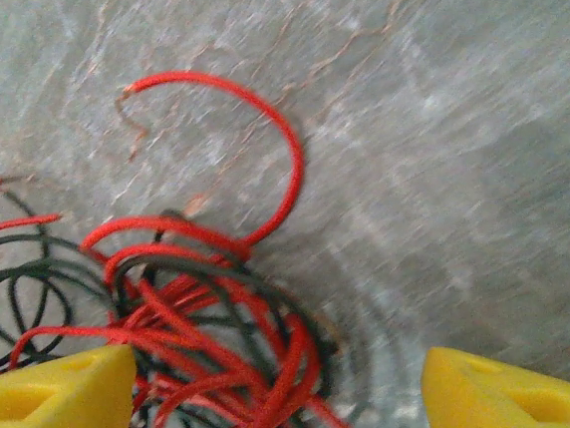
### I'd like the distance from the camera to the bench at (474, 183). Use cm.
9.6 cm.

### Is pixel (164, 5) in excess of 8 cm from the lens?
Yes.

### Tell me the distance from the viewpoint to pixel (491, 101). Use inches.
3.7 in.

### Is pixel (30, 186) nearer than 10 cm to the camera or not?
No.

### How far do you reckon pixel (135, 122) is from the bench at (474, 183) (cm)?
13.0 cm.

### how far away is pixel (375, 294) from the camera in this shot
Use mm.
112 mm.

